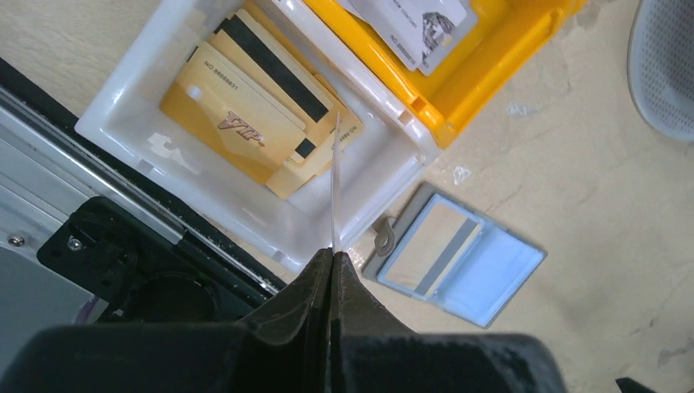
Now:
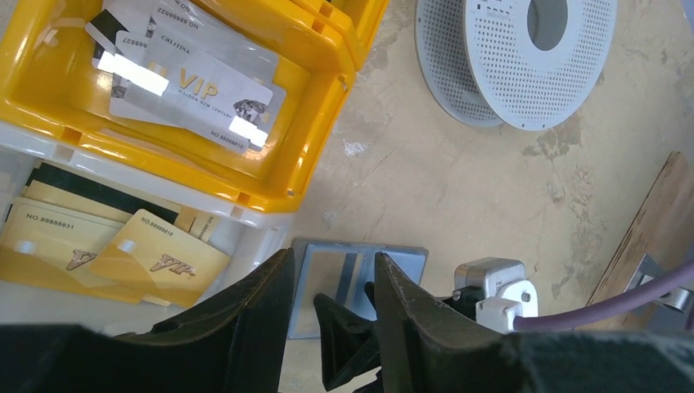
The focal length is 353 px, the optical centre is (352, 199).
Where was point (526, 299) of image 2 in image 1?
moved
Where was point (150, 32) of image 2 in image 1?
out of view
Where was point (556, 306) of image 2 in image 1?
[655, 375]
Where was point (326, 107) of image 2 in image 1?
[524, 43]
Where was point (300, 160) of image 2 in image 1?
[477, 89]
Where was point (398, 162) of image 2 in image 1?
[556, 142]
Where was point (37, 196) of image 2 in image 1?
[219, 46]
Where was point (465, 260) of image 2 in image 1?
[578, 281]
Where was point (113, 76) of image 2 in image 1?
out of view
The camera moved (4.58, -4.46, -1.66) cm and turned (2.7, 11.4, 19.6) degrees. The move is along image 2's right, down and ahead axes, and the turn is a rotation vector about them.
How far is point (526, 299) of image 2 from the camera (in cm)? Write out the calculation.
Same point in image 1: it moved, so can't triangulate
Estimated depth ≈ 20.9 cm
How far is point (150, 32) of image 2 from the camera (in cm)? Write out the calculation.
Same point in image 1: out of view, so can't triangulate
Estimated depth ≈ 22.6 cm
